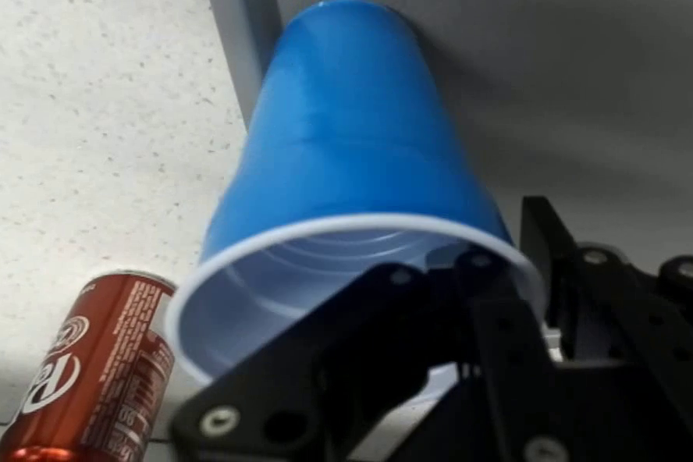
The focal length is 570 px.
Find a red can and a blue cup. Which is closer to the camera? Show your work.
Red can: at (84, 417), depth ≈ 23.5 cm
Blue cup: at (355, 86), depth ≈ 15.7 cm
Comparison: 15.7 < 23.5
Closer to the camera: blue cup
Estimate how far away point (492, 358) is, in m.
0.087
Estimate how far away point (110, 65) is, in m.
0.229
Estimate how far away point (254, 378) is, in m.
0.091
